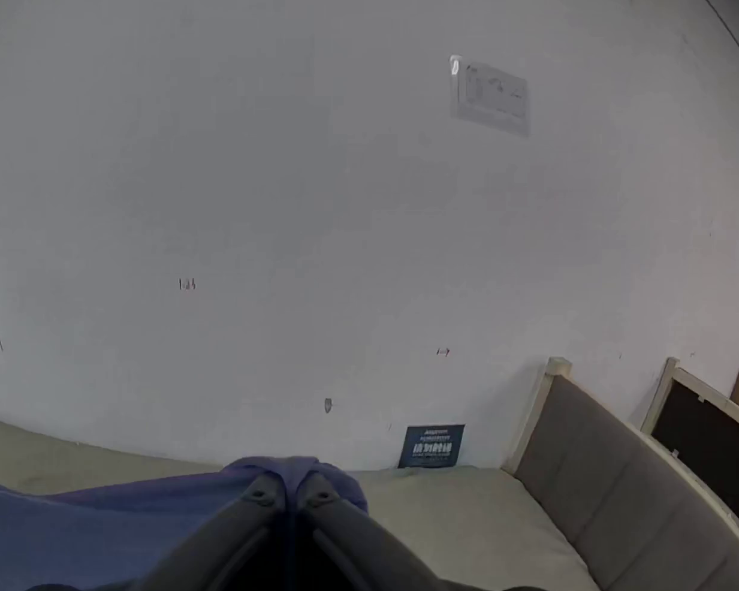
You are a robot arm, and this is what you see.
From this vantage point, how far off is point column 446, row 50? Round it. 0.67 metres
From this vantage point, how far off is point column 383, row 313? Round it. 0.77 metres
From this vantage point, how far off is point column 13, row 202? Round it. 0.50 metres
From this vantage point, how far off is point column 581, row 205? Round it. 0.83 metres
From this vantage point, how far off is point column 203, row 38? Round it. 0.55 metres
